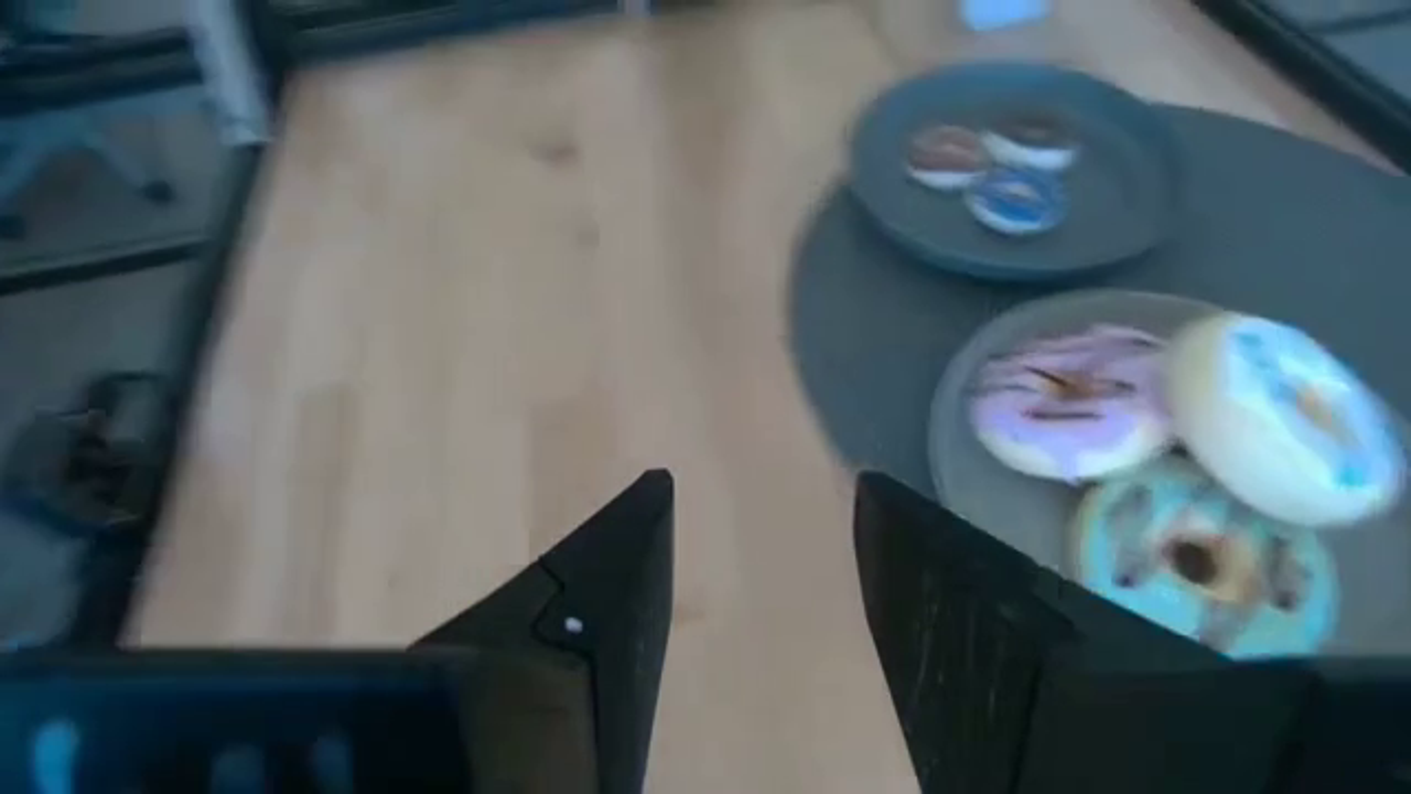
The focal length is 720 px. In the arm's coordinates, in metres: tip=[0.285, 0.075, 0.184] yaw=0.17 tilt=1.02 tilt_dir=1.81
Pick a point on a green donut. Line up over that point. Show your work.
Green donut: at (1193, 550)
Where the gripper would land: (795, 773)
Offset right in the picture ≈ 0.156 m
Offset up in the picture ≈ 0.067 m
Picture right, in the arm's axes = (cos(yaw), sin(yaw)) = (cos(0.17), sin(0.17)) = (0.986, 0.169)
Picture up, in the arm's axes = (-sin(yaw), cos(yaw)) = (-0.169, 0.986)
Move = offset right × picture right + offset up × picture up = 0.156 × (0.986, 0.169) + 0.067 × (-0.169, 0.986) = (0.142, 0.092) m
Goal = tip + move = (0.285, 0.075) + (0.142, 0.092) = (0.427, 0.167) m
Length of the move = √(0.142² + 0.092²) = 0.169 m
Lined up already (within 0.02 m)? 0.169 ≥ 0.02, so no
